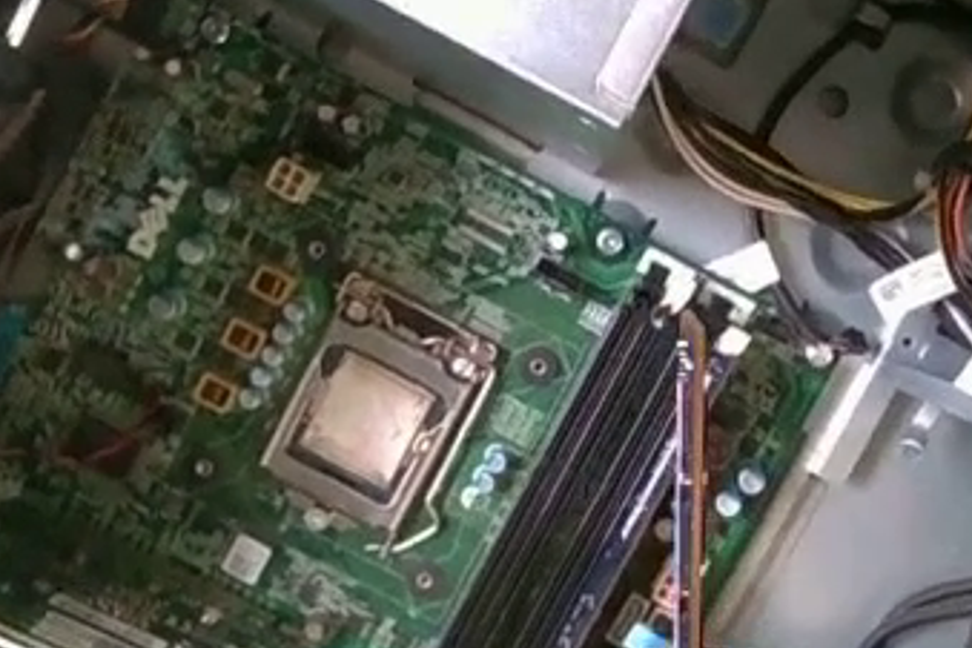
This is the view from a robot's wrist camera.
Operator: To get rid of the part of the motherboard @ (273, 508) with a single half-width crop, which side should I cut away, left or right?
Robot: Left.
Operator: Which side of centre, left or right, is the only one the part of the motherboard @ (273, 508) is present in?
Robot: Left.
